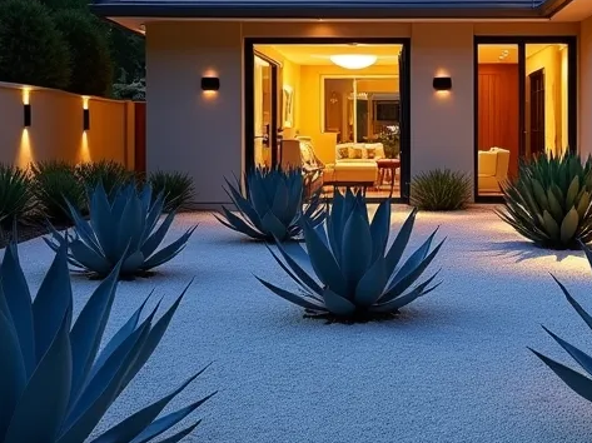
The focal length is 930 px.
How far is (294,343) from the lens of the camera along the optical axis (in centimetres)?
491

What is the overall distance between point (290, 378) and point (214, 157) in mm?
9586

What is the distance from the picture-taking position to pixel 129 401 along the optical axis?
3.81 metres

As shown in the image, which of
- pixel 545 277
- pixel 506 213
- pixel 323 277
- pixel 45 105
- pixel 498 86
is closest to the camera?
pixel 323 277

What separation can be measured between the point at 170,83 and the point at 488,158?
5146 millimetres

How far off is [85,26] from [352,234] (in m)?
13.9

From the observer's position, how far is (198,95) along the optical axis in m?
13.5

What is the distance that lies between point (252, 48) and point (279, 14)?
1.11 m

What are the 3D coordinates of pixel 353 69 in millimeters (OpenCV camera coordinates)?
(1310, -3436, 20839)

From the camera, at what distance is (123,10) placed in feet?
41.5

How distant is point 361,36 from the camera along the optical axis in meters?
13.4

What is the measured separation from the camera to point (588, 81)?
12841mm

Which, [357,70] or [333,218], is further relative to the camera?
[357,70]

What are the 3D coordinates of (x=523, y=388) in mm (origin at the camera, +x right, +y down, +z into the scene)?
(979, 717, 3939)

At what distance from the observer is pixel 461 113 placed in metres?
13.5

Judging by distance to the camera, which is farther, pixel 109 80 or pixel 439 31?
pixel 109 80

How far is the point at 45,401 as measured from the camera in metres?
2.38

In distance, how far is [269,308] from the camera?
5.92 metres

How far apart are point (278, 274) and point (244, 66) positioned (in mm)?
6730

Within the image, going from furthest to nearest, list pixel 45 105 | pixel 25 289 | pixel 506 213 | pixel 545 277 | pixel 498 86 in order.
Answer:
pixel 498 86, pixel 45 105, pixel 506 213, pixel 545 277, pixel 25 289

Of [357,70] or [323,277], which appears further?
[357,70]

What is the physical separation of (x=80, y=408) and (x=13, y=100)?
1087 cm

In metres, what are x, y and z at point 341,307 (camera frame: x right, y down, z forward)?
(0.26, 0.49, 5.34)
